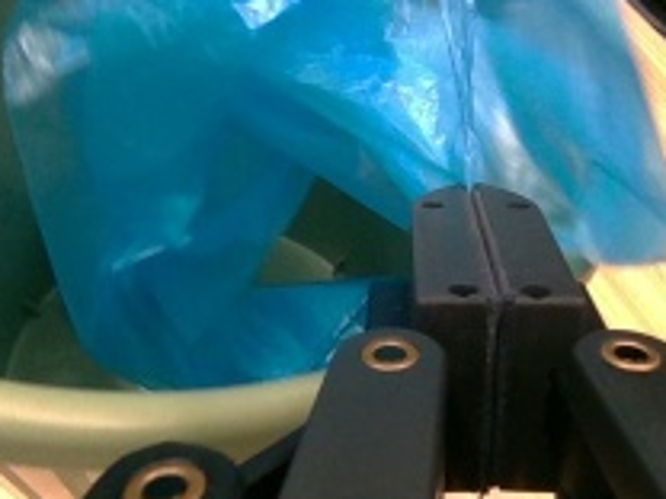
The scene depth at the spot at pixel x=504, y=241 is 89 mm.
The scene depth at the spot at pixel x=648, y=395 is 63 mm.
The scene depth at the spot at pixel x=507, y=459 is 81 mm.
The scene depth at the spot at pixel x=302, y=401 is 88 mm.
The scene depth at the spot at pixel x=449, y=343 is 78 mm.
The scene depth at the spot at pixel x=251, y=475 is 66 mm.
The camera sees the spot at pixel x=110, y=417 at a depth of 101 mm.
Taking depth into account, the spot at pixel x=302, y=401 and the spot at pixel x=648, y=395 are 42 mm apart.
